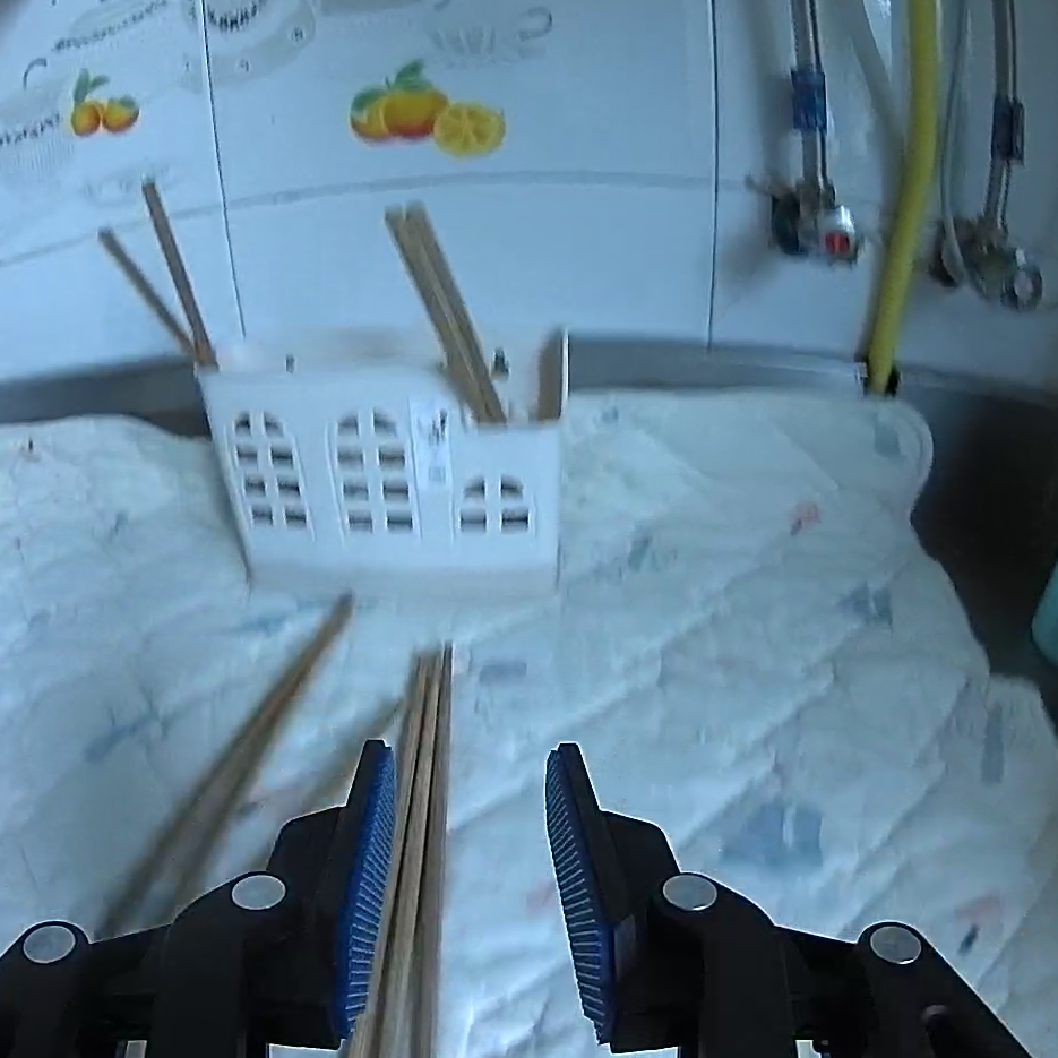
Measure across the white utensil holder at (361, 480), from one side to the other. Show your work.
True size ≈ 14.9 cm
Edge pixels: (383, 334), (383, 593)
Apparent size = 593 − 334 = 259 px
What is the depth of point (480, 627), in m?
0.38
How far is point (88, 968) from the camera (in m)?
0.06
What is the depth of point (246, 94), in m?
0.37
